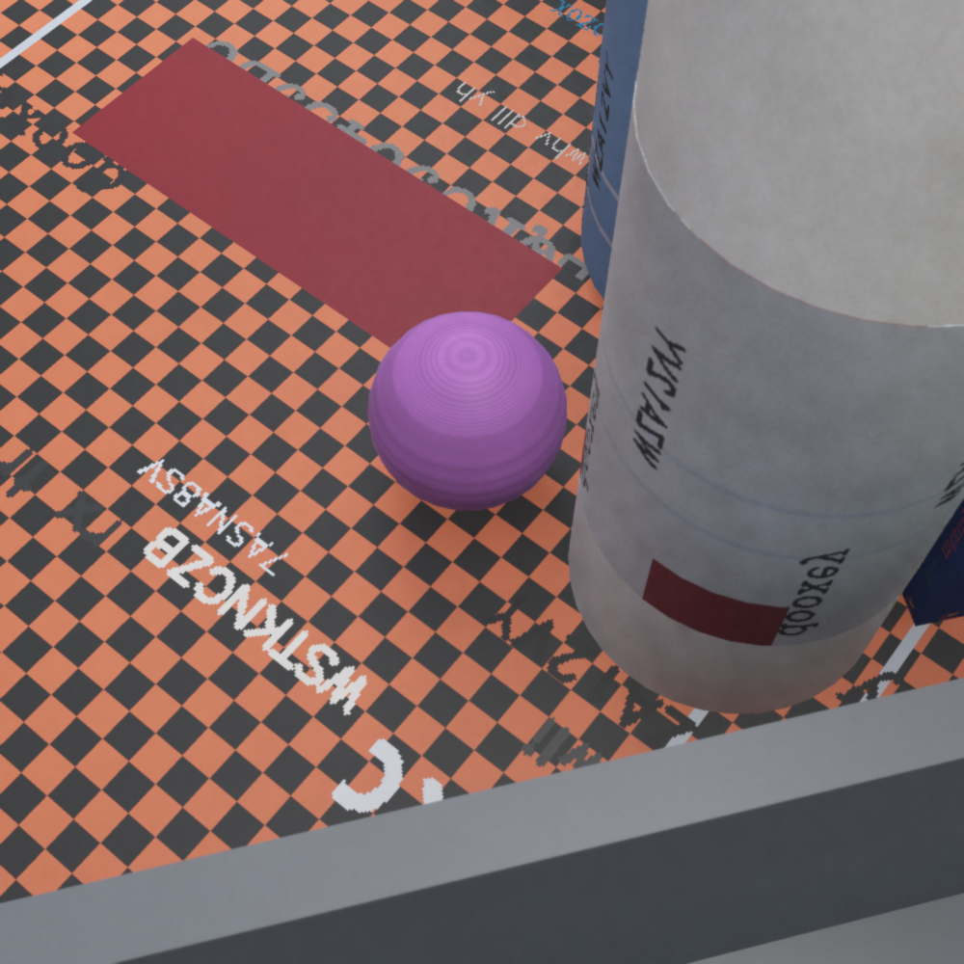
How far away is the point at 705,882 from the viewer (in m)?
0.220

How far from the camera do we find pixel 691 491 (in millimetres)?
244

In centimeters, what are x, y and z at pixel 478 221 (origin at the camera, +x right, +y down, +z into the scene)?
(-0.1, -7.3, 38.9)

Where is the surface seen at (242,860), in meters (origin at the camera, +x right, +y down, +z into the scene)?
(-0.031, 0.049, 0.181)

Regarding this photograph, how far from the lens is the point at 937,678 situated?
1.060 ft

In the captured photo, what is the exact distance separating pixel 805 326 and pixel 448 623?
15.5 centimetres

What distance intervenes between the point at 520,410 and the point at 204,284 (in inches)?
4.47

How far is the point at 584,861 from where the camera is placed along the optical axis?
0.618ft

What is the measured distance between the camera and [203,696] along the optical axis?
0.319m

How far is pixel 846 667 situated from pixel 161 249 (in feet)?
0.694

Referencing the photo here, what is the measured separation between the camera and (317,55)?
16.53 inches

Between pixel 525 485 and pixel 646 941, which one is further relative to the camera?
pixel 525 485

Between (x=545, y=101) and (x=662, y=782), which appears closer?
(x=662, y=782)

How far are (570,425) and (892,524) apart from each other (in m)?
0.127

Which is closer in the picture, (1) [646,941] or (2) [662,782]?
(2) [662,782]

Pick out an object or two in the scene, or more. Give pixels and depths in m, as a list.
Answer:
- ball [468,411]: 0.306 m

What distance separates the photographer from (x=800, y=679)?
0.303m

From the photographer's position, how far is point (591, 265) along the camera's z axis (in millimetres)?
368
